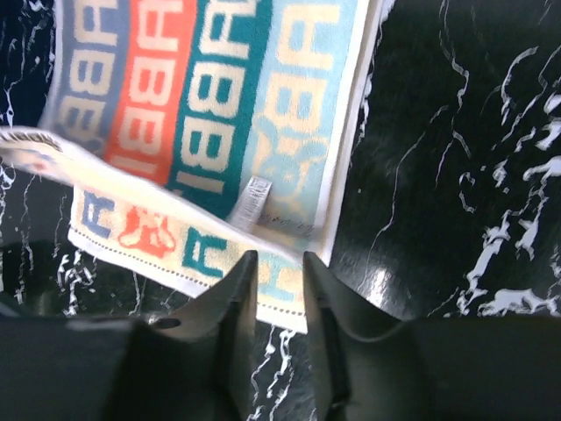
(1) With 2 in more along my pointing direction, would I still be short of the towel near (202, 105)? Answer yes or no.
Solution: yes
(2) Is the closest approach of the TCP's axis to the towel within 1 in? Answer yes or no.
Solution: no
